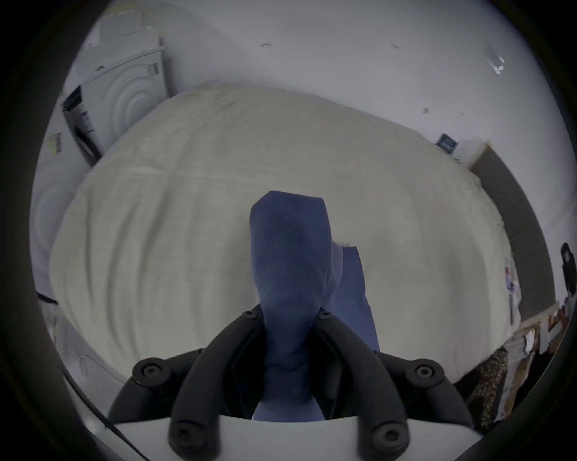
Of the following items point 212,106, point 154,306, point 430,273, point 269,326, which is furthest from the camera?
point 212,106

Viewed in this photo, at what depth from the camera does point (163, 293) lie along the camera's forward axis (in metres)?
0.196

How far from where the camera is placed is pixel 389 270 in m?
0.270

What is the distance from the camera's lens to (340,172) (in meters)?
0.370

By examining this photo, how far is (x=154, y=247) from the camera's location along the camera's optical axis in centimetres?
22.7

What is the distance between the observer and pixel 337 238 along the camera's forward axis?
0.285 meters

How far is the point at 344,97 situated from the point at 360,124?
0.346 m

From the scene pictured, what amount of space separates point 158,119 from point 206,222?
56.7cm

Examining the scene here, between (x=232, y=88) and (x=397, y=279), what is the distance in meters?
1.023

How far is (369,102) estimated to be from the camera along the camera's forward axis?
713mm

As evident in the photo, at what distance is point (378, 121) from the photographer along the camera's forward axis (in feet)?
2.184

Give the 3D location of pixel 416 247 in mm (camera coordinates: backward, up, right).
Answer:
(-304, -36, 280)

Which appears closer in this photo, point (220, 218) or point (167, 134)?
point (220, 218)

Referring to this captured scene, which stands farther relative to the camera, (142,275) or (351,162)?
(351,162)

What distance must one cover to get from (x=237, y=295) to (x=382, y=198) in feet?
1.177

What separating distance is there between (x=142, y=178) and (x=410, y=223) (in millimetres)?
635

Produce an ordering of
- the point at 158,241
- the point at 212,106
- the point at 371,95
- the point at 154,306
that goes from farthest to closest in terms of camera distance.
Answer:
the point at 371,95, the point at 212,106, the point at 158,241, the point at 154,306

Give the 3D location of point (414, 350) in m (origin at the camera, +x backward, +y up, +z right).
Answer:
(-0.199, -0.214, 0.225)

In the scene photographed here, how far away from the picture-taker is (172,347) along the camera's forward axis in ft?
0.531

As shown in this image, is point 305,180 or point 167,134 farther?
point 167,134

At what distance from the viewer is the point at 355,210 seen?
321 millimetres

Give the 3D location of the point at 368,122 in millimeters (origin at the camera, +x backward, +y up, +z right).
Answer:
(-609, 486, 356)

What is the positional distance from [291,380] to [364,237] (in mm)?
273
